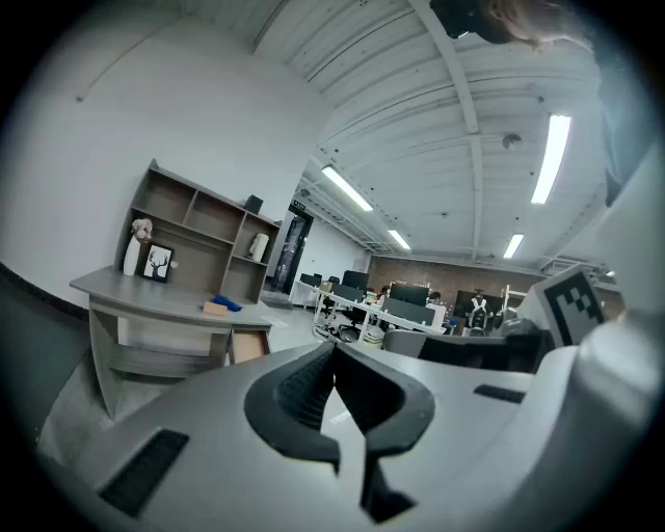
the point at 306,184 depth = 294.0 cm
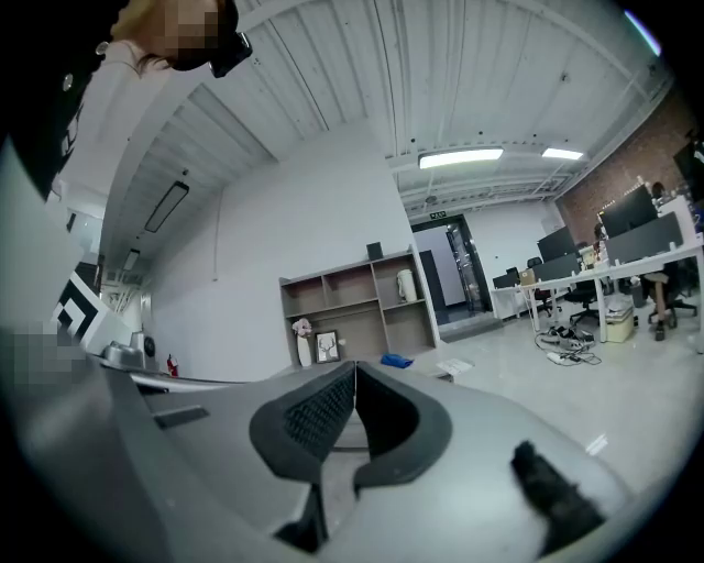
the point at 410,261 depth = 98.7 cm
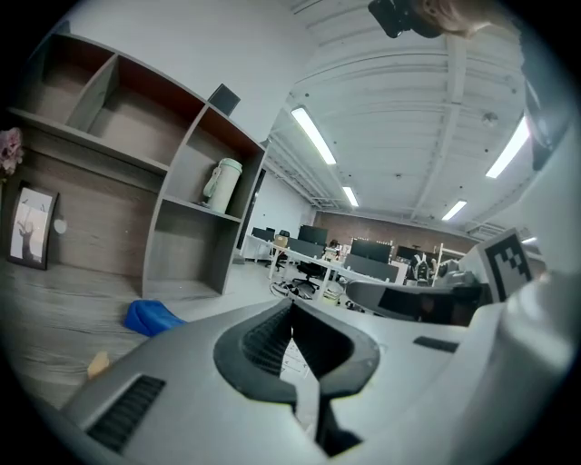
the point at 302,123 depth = 150.9 cm
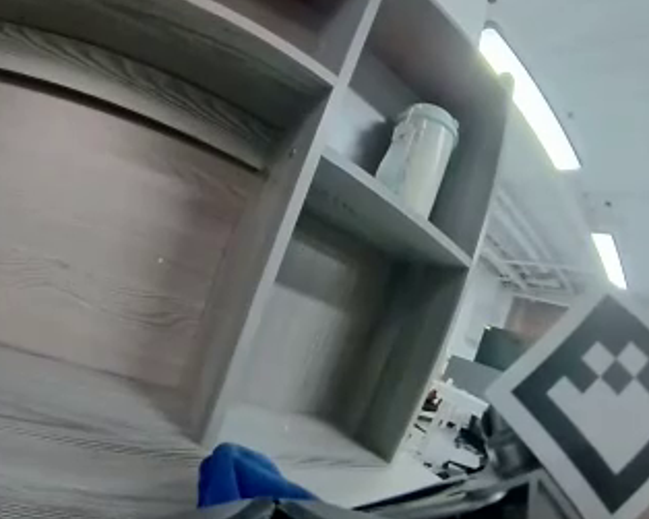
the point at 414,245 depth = 39.4 cm
